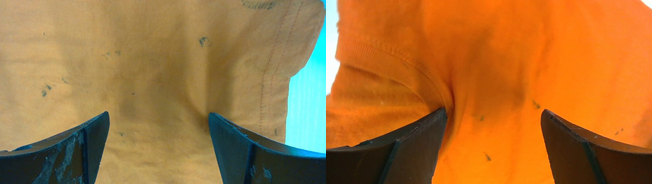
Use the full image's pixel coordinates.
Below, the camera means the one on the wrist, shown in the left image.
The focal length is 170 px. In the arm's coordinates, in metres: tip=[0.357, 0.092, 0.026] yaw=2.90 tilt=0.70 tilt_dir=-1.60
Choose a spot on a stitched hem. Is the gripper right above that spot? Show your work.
Stitched hem: pixel (269, 76)
Going straight down, the gripper lands at: (160, 113)
Error right in the picture: about 0.090 m
Error up in the picture: about 0.037 m
Picture right, in the arm's axes = (cos(yaw), sin(yaw)) = (cos(2.90), sin(2.90)) = (-0.971, 0.239)
Picture up, in the arm's axes = (-sin(yaw), cos(yaw)) = (-0.239, -0.971)
Move = error right * picture right + error up * picture up = 0.090 * (-0.971, 0.239) + 0.037 * (-0.239, -0.971) = (-0.096, -0.014) m
New position = tip + move = (0.357, 0.092) + (-0.096, -0.014) = (0.261, 0.078) m
Length of the move = sqrt((-0.096)^2 + (-0.014)^2) = 0.097 m
Lined up (within 0.02 m)? 0.097 >= 0.02, so no
